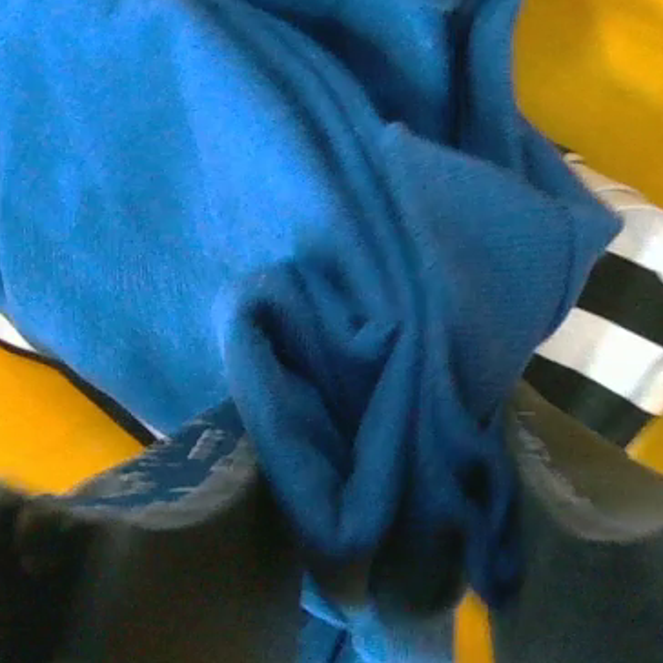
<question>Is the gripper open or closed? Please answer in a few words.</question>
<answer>Partly open, with fabric between the jaws.</answer>
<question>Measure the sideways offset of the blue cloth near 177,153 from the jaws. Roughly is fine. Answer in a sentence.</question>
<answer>With respect to the gripper tips, the lateral displacement of the blue cloth near 177,153 is 38 millimeters to the left.</answer>
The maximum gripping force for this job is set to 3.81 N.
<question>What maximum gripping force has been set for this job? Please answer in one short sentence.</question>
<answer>The maximum gripping force is set to 3.81 N.</answer>
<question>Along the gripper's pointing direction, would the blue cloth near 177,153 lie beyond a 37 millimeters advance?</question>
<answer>nope</answer>
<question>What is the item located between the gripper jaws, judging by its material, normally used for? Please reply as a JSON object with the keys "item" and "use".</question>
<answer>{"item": "soft blue fabric, possibly a garment or cloth", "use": "fabric of this kind is normally used for clothing or as a household cloth"}</answer>
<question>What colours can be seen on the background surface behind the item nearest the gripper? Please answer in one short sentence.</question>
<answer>The background is yellow-orange with areas of black and white stripes.</answer>
